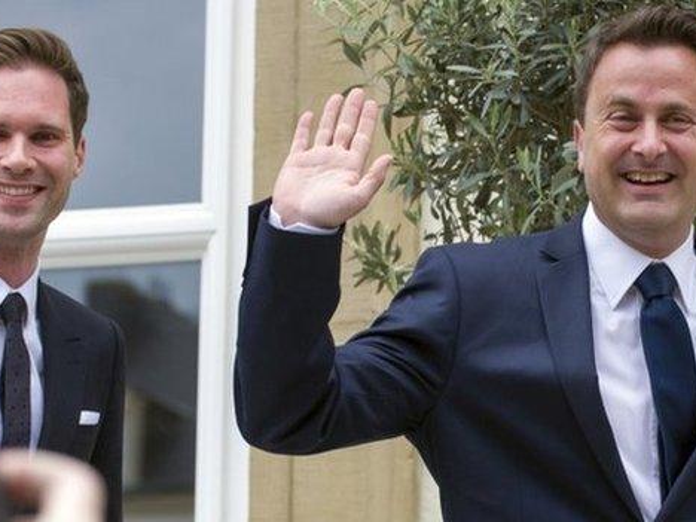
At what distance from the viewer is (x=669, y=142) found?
3033 mm

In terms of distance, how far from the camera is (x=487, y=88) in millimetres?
3979

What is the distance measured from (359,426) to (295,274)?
0.28 meters

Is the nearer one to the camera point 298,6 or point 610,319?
point 610,319

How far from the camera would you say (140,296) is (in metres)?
5.98

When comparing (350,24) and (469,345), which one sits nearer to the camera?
(469,345)

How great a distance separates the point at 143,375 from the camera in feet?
19.5

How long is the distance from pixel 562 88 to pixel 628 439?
50.2 inches

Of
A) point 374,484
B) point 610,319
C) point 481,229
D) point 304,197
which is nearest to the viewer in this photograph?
point 304,197

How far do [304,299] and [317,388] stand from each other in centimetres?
13

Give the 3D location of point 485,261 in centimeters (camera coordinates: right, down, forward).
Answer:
(22, 0, 296)

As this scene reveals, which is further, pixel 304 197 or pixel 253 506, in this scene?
pixel 253 506

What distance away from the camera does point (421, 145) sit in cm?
412

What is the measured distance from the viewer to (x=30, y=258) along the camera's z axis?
3.40m

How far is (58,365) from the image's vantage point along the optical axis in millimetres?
3389

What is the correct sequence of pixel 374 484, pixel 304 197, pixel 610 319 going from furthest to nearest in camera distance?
pixel 374 484 → pixel 610 319 → pixel 304 197

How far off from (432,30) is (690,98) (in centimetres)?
102

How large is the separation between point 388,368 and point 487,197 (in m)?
1.29

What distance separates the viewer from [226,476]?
578cm

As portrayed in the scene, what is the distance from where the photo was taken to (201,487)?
5811 mm

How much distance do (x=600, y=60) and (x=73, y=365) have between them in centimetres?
112

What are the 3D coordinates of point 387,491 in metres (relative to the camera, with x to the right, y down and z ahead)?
(0.12, 0.69, 5.44)

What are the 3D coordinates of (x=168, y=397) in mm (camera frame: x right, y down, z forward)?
(-580, 443, 5911)
